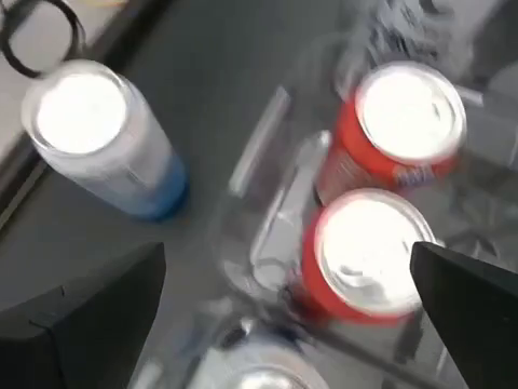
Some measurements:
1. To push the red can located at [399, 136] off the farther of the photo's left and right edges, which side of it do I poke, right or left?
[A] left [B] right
B
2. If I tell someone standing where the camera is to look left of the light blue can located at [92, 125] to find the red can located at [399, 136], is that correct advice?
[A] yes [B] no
B
